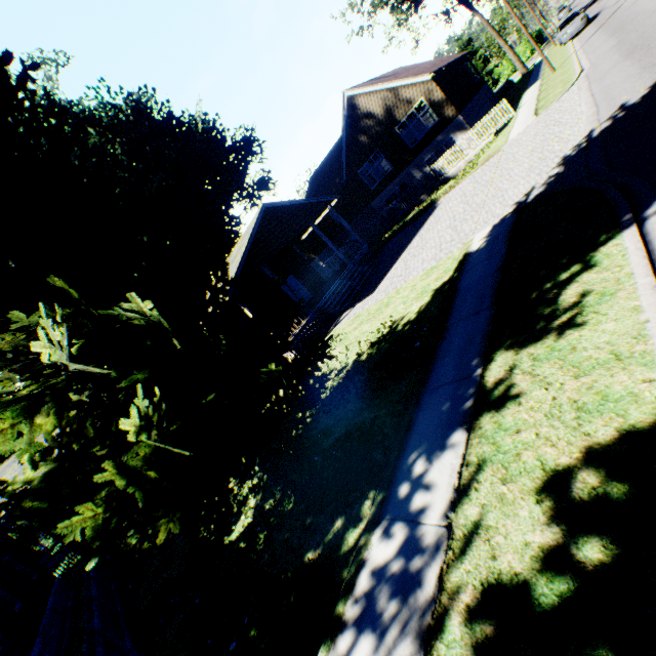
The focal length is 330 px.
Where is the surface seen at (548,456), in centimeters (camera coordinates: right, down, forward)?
(217, 127, 323)

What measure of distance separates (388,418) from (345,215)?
3676 centimetres

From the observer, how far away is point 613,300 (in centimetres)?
403

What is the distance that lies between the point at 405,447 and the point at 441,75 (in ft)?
101

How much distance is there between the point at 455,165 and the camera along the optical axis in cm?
2436

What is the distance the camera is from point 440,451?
4.39 m

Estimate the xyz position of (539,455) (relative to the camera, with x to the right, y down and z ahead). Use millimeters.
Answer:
(2133, 1286, 3305)

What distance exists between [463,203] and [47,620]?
74.1 ft

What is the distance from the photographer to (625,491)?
257 centimetres

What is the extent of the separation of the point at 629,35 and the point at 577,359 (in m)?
18.6

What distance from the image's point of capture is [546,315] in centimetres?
475

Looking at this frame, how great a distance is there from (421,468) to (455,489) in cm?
67

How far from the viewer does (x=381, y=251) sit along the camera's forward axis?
2170cm

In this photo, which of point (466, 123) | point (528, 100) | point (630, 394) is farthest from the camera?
point (466, 123)

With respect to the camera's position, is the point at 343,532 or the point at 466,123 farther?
the point at 466,123

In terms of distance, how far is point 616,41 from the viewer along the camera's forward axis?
14766 millimetres

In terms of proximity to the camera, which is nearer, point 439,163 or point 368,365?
point 368,365

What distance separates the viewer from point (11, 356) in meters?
5.25

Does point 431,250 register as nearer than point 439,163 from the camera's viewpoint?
Yes

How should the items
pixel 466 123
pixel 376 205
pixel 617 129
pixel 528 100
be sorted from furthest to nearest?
pixel 376 205 → pixel 466 123 → pixel 528 100 → pixel 617 129

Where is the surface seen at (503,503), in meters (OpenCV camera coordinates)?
(1.73, 1.73, 3.22)

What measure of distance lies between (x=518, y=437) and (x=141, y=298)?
6.19 meters

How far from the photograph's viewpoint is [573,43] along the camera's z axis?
83.7 feet
